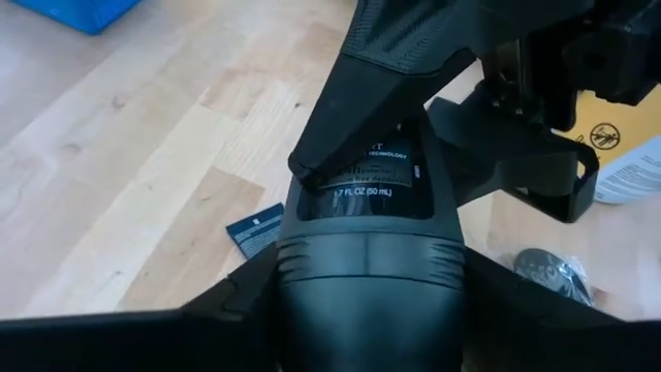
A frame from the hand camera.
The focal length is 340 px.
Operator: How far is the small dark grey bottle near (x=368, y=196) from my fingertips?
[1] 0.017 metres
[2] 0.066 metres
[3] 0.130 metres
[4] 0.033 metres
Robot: [4] 0.033 metres
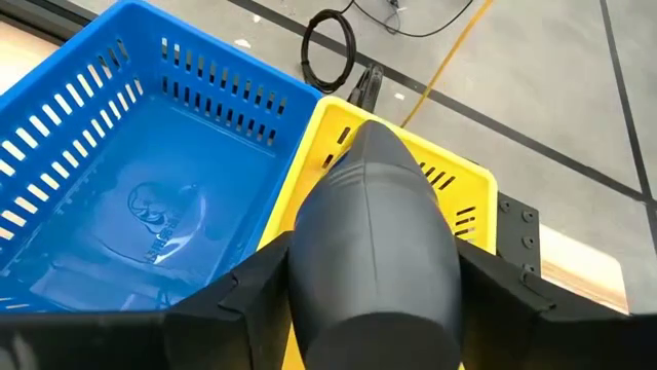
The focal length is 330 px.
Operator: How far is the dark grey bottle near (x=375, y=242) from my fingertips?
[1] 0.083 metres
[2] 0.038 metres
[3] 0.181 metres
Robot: [2] 0.038 metres
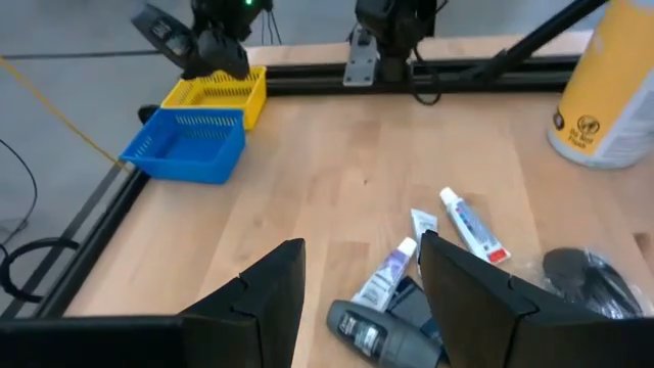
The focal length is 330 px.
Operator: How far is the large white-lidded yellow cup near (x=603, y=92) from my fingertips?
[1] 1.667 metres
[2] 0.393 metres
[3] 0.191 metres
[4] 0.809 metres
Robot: [2] 0.393 metres
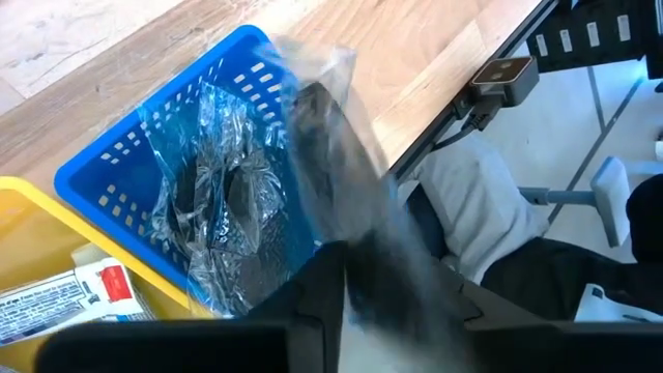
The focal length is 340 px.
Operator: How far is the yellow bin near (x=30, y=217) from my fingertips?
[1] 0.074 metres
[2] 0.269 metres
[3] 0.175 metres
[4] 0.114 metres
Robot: [3] 0.175 metres
